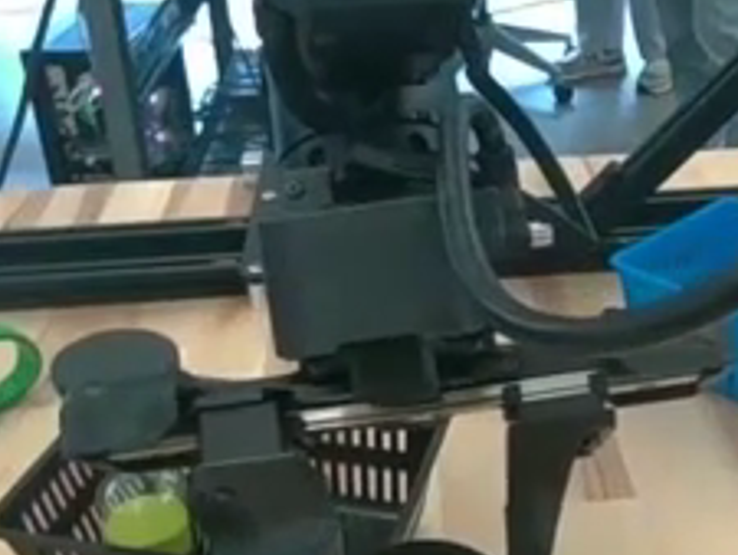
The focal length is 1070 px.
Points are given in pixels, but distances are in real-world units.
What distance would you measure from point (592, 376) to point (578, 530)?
0.20 metres

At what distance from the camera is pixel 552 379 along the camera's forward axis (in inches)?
10.82

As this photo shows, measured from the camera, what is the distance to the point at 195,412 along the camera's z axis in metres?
0.30

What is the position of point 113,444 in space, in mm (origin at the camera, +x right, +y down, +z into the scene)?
(-67, 45, 287)

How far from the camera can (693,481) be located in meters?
0.47

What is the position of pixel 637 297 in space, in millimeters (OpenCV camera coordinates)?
(138, 10, 533)

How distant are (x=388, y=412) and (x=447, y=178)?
0.247ft

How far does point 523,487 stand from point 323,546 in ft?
0.63

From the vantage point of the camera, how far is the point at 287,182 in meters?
0.30

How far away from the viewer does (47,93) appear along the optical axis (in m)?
2.50

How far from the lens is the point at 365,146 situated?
0.29 meters

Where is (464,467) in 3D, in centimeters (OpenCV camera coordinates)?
(4.5, 8.9, 49.2)

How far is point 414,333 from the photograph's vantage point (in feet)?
0.92

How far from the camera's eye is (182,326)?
2.071ft

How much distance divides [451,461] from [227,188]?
0.36 metres

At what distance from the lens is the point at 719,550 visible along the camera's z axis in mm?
428
